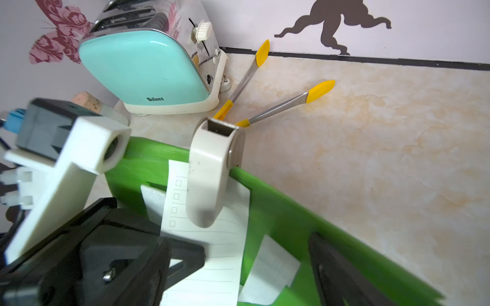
**Question:** What three-part shift, in the hand's frame, reaches the white receipt near (212, 252)? Use a full sentence.
**Answer:** Seen from the gripper's frame, the fingertips reach the white receipt near (212, 252) by moving 2.3 cm left, 4.6 cm down and 2.8 cm forward.

**Question:** What planar nudge makes the fingers point straight at the white stapler near (209, 180)? Use a full sentence.
**Answer:** Pointing the fingers straight at the white stapler near (209, 180) calls for a shift of 2.0 cm left and 2.1 cm up.

**Question:** Along the approach axis only, how far from the fingertips to the white stapler near (209, 180)? Use a full sentence.
**Answer:** In the pointing direction, the distance still to close between the jaws and the white stapler near (209, 180) is 2.8 cm.

